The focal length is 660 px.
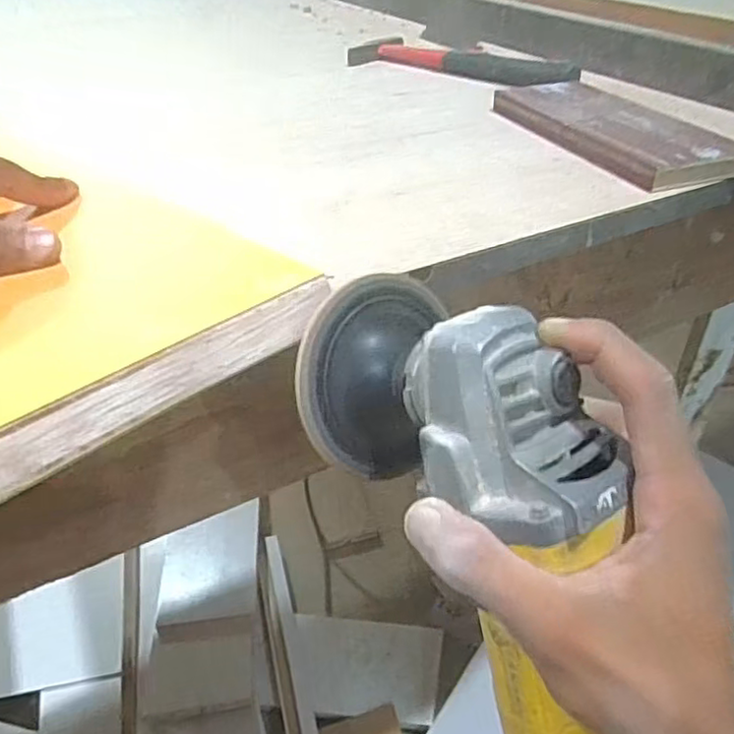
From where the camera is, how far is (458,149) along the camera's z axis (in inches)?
19.06

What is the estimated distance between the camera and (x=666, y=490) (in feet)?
0.692

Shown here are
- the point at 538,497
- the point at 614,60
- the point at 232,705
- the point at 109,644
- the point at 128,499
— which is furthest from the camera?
the point at 109,644

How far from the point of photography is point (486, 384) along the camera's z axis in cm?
22.5

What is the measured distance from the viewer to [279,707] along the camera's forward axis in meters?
0.908

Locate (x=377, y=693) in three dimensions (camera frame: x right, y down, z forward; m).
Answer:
(0.016, 0.504, 0.973)

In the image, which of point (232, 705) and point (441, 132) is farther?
point (232, 705)

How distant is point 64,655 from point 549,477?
1.038m

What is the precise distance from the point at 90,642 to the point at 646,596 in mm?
1035

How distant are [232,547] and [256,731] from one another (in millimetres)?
335

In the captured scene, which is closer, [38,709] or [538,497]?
[538,497]

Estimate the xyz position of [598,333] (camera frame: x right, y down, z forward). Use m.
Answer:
(0.081, -0.011, 0.226)

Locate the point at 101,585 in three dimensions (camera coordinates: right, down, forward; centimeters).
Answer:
(-43.6, 36.4, 108.2)

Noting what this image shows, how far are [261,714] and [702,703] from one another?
86.2 cm

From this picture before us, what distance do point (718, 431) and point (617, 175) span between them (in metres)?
1.255

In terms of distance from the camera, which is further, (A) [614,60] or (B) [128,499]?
(A) [614,60]

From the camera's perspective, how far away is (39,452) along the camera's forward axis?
0.712ft

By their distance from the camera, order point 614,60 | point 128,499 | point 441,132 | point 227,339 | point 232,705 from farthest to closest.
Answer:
point 232,705
point 614,60
point 441,132
point 128,499
point 227,339

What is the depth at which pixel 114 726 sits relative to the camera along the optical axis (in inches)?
35.43

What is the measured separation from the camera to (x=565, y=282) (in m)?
0.519

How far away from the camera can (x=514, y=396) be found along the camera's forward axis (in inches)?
9.07

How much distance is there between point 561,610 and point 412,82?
21.40 inches

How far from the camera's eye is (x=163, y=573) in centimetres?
111.6
